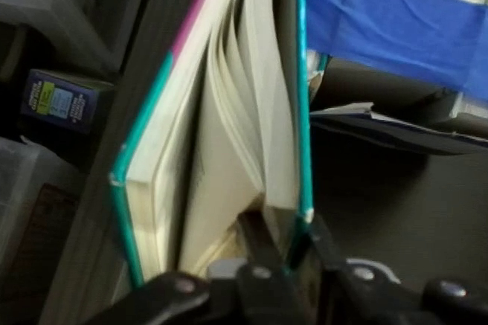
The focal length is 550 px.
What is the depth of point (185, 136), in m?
0.171
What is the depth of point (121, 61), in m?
0.510
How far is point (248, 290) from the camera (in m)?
0.121
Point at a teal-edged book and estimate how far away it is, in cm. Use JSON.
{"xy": [213, 162], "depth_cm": 17.4}
